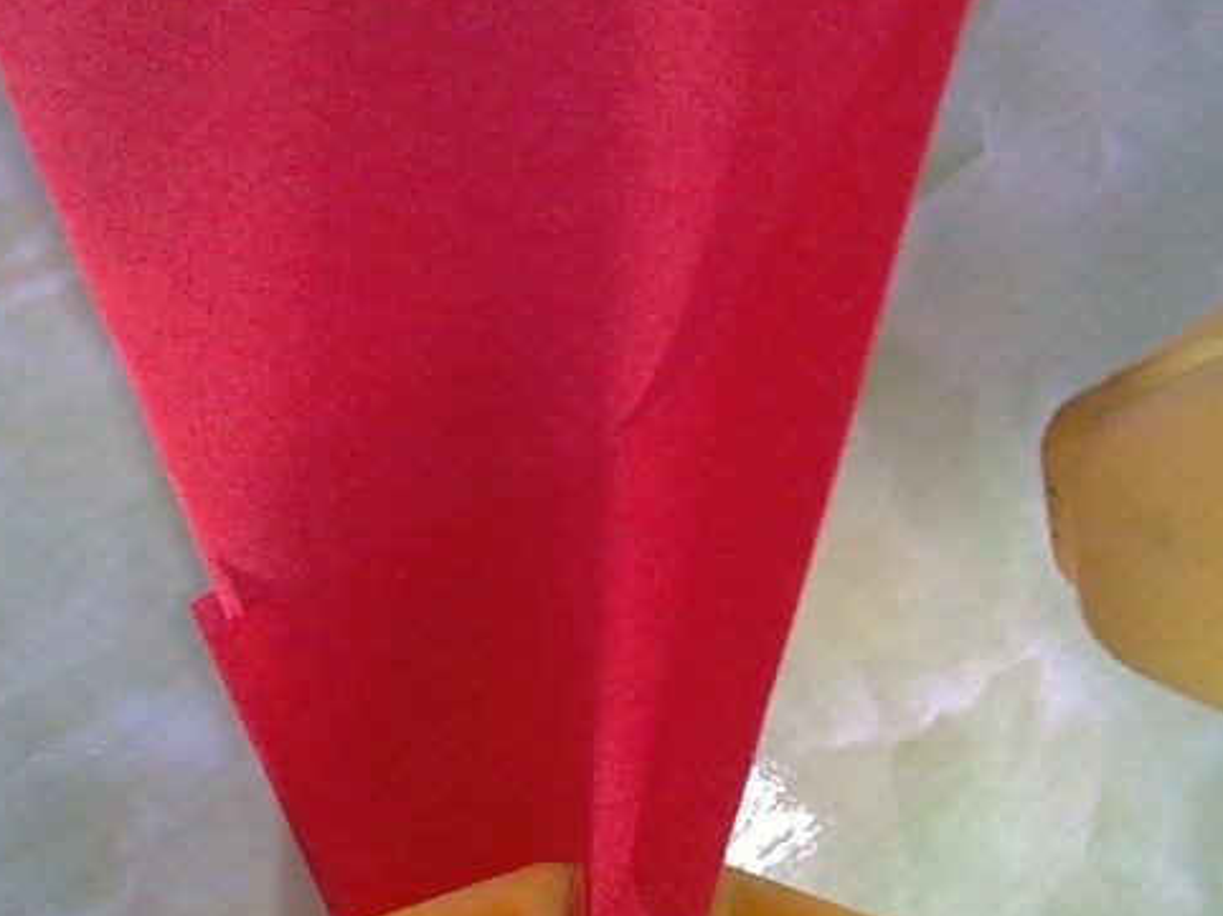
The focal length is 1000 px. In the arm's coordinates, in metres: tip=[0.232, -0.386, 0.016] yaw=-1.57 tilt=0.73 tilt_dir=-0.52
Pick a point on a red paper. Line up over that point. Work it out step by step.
Red paper: pixel (488, 234)
Where the gripper would land: (622, 847)
Gap right in the image ≈ -0.014 m
Gap up in the image ≈ 0.060 m
Image right, in the arm's axes = (cos(yaw), sin(yaw)) = (cos(-1.57), sin(-1.57)) = (0.001, -1.000)
Image up, in the arm's axes = (-sin(yaw), cos(yaw)) = (1.000, 0.001)
Move = gap right * image right + gap up * image up = -0.014 * (0.001, -1.000) + 0.060 * (1.000, 0.001) = (0.060, 0.014) m
New position = tip + move = (0.232, -0.386) + (0.060, 0.014) = (0.292, -0.372) m
Distance to move = sqrt(0.060^2 + 0.014^2) = 0.062 m
Lined up before moving (within 0.02 m)? 0.062 >= 0.02, so no
